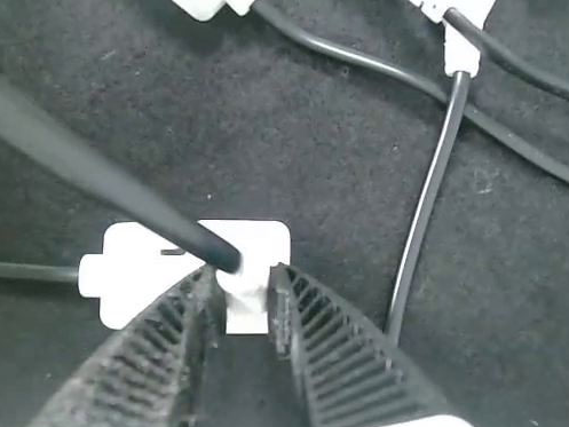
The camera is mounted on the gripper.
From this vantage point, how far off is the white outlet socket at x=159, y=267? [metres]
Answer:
0.14 metres.
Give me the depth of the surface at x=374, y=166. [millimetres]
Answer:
160 millimetres.
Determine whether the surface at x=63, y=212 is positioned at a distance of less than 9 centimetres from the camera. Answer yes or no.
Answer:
No.
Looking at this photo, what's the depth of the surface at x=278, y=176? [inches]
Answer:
6 inches.
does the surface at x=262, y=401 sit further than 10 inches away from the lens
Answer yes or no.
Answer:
No.
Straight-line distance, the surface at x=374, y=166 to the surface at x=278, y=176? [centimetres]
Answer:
3 centimetres.
